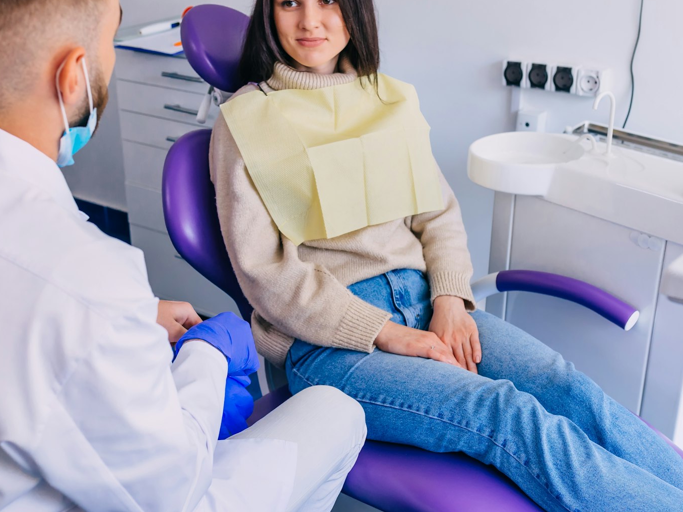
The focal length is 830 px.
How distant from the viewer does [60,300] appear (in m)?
0.75

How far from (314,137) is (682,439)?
966 millimetres

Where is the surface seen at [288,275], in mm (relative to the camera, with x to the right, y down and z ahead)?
(-92, 34, 1446)

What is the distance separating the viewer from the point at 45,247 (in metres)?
0.77

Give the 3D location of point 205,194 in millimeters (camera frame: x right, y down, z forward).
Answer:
(-254, -116, 1530)

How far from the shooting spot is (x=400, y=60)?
2290mm

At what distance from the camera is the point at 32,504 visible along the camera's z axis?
0.82 m

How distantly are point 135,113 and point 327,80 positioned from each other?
102 cm

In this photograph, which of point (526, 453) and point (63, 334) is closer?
point (63, 334)

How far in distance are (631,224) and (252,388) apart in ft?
3.76

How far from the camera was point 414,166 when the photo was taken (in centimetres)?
163

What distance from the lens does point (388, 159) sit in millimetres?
1590

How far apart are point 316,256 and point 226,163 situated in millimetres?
240

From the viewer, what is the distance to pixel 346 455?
1207 millimetres

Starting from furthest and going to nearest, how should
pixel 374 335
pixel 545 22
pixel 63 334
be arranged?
pixel 545 22
pixel 374 335
pixel 63 334

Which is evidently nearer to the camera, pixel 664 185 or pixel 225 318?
pixel 225 318

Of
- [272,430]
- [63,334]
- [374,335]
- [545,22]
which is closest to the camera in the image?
[63,334]

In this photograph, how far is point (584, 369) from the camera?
1.81 metres

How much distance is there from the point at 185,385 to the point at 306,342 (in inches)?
18.4

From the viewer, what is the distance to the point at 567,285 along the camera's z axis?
64.8 inches

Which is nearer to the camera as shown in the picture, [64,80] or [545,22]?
[64,80]

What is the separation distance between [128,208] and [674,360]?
161cm

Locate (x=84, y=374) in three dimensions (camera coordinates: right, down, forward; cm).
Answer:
(-24, 11, 77)
